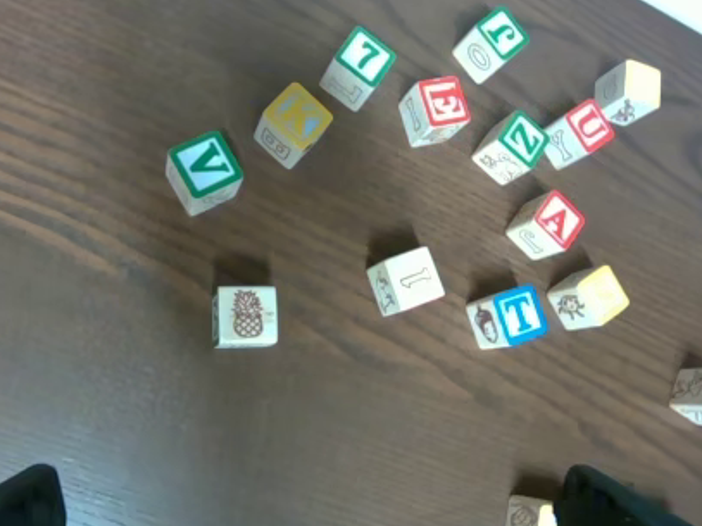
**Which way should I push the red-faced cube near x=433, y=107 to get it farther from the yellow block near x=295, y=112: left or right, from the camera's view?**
right

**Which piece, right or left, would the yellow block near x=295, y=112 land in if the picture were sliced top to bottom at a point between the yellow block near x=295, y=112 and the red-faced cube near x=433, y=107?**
left

